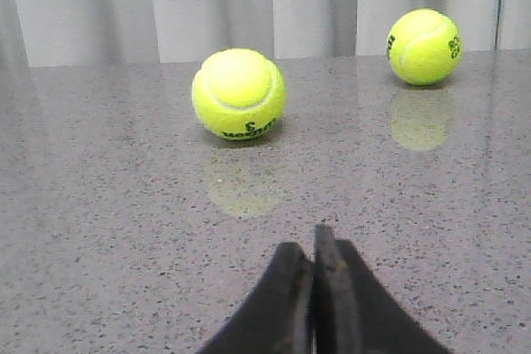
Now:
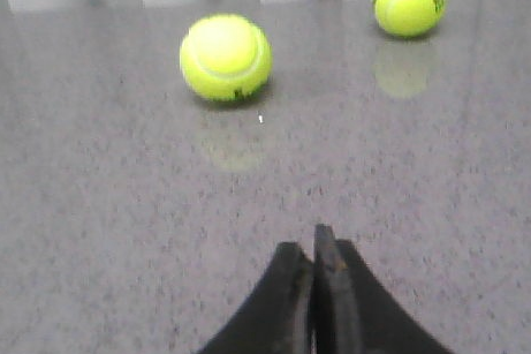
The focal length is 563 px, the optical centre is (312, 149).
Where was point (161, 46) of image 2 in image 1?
[174, 94]
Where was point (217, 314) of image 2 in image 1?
hidden
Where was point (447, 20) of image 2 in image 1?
[463, 71]
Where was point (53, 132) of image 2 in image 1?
[56, 166]
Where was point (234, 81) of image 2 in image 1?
[246, 113]
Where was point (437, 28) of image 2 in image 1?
[453, 78]
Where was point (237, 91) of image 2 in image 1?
[249, 124]
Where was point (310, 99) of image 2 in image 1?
[324, 138]
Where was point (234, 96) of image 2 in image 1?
[246, 129]
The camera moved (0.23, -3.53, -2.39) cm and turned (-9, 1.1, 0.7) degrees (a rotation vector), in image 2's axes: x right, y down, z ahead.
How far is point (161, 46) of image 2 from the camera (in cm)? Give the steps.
In image 1: (174, 94)
Lens distortion: small
With the camera's turn undone = (174, 94) rotated by (9, -1.1, -0.7) degrees = (157, 4)
Parallax in y = 4 - 46 = -42 px
Pixels from centre = 4 - 149 = -145 px
Depth = (focal length × move down - pixels from centre × move ahead) / parallax = (563 × (-3.53) - (-145) × (-2.39)) / (-42) = (-1987.39 - 346.55) / (-42) = -2333.94 / (-42) = 55.6 cm
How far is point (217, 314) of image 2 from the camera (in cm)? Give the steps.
In image 1: hidden, so can't triangulate
Estimated depth ≈ 26.1 cm
